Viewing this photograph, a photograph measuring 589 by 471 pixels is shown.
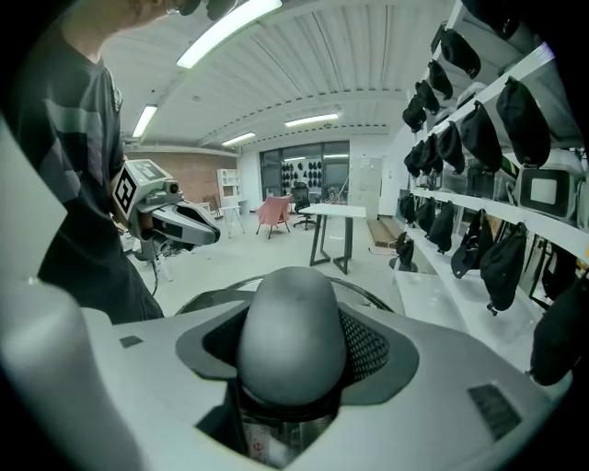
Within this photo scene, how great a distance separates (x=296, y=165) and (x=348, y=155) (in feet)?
6.038

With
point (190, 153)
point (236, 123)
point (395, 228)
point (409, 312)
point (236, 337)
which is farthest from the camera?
point (190, 153)

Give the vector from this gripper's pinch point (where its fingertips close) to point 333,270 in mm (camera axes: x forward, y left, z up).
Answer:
(1583, -530, -404)

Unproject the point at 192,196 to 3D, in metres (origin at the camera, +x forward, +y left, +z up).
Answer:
(4.024, 3.351, 1.299)

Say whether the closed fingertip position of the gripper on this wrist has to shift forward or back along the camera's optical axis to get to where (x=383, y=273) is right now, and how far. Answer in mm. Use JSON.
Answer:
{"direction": "forward", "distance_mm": 1450}

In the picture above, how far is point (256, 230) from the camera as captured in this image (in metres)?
3.485

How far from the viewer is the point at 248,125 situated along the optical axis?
3.058 m

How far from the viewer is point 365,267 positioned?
1.735 m

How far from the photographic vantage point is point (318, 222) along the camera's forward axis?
64.72 inches

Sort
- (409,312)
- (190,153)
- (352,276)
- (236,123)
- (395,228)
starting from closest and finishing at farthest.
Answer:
(409,312), (352,276), (395,228), (236,123), (190,153)

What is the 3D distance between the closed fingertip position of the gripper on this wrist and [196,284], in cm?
196.8

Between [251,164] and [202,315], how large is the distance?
6060 mm

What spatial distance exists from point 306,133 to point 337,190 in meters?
2.250

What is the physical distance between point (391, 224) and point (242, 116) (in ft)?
15.095

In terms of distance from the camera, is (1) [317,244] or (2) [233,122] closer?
(1) [317,244]

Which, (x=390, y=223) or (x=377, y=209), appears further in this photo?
(x=377, y=209)

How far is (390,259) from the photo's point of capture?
1805 mm

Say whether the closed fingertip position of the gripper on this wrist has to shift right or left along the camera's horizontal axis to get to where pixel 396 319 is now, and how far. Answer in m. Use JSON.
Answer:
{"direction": "right", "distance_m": 0.067}

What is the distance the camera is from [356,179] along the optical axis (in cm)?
365.6

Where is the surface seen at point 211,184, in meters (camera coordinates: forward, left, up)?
(4.539, 2.980, 1.858)

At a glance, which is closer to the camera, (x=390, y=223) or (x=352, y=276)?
(x=352, y=276)

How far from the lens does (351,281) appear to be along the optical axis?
149.7cm

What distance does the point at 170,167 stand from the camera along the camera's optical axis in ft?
10.659

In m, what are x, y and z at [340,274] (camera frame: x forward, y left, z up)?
(1.612, -0.595, -0.487)

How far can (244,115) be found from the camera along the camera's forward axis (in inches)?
108.15

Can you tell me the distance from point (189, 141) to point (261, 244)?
14.360 ft

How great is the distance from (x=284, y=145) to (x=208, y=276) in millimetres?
4813
